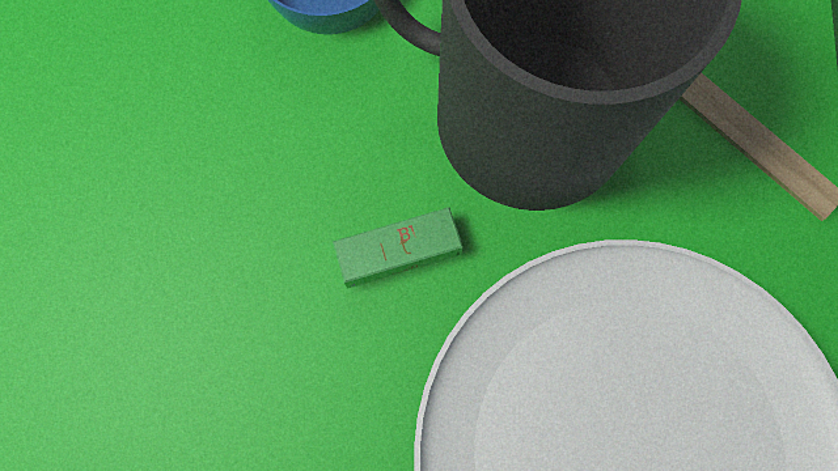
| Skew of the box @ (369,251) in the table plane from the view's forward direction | 73° |
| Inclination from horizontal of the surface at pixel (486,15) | 90° |
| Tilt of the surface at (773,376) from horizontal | 14° |
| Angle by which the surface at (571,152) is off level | 90° |
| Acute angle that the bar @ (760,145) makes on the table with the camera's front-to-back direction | 44° |
